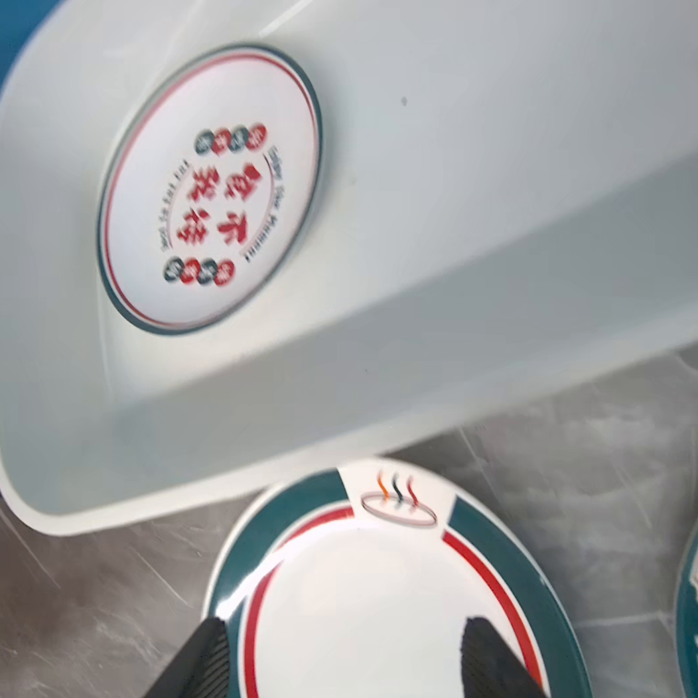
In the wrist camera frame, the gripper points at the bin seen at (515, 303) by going up.
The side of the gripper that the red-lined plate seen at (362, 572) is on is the right.
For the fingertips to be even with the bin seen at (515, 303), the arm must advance 15.8 centimetres.
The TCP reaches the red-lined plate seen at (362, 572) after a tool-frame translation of 1.3 centimetres right, 10.6 centimetres down and 11.2 centimetres forward.
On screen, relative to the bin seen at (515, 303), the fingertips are lower.
